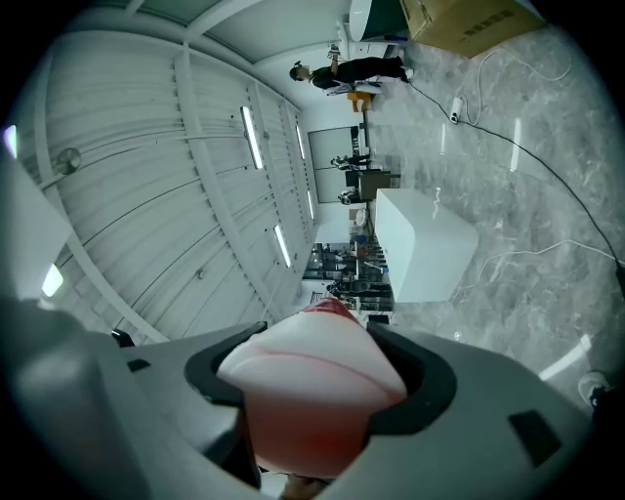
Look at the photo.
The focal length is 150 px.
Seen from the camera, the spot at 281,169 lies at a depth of 3934 millimetres.
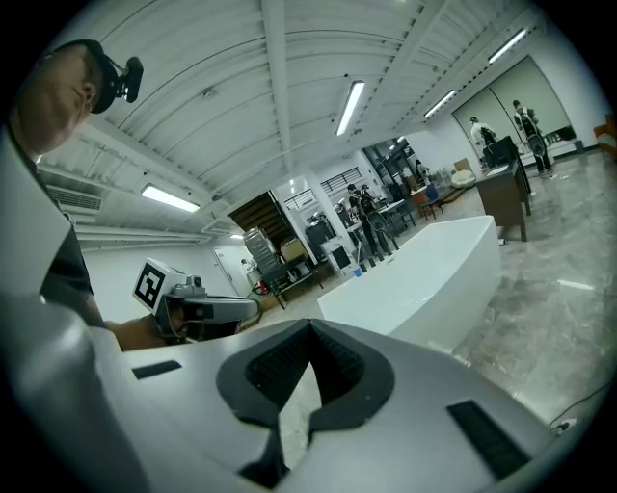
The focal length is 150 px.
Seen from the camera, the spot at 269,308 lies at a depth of 3458 millimetres.
